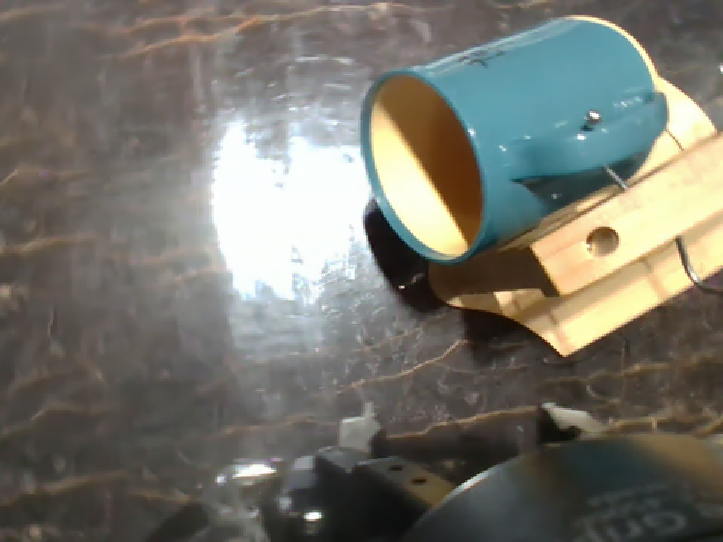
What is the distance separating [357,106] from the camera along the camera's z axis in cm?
43.6

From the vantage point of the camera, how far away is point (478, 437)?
428 mm

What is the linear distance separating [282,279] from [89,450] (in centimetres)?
15.8

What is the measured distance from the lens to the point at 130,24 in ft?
1.421

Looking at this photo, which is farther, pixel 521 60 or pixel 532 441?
pixel 532 441

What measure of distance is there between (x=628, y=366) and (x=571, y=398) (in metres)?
0.041

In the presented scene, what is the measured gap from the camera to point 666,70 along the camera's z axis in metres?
0.446

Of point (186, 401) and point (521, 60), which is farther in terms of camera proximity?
point (186, 401)

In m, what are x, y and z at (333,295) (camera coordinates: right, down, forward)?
(-0.018, 0.016, 0.429)

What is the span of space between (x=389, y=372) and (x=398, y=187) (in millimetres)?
152

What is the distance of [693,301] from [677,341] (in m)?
0.027

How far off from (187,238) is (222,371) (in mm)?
86

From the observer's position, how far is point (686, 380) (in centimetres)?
43.7

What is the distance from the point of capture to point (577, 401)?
17.03 inches

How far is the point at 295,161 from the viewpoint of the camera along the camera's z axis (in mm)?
433

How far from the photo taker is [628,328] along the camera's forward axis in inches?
17.19

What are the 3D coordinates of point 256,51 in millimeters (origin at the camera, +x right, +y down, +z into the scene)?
(-67, -140, 436)

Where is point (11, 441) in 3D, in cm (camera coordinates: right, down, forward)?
(-21.5, 10.5, 41.3)

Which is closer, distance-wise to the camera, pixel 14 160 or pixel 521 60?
pixel 521 60

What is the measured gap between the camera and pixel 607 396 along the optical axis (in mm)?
434

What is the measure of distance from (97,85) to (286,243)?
15.6 cm
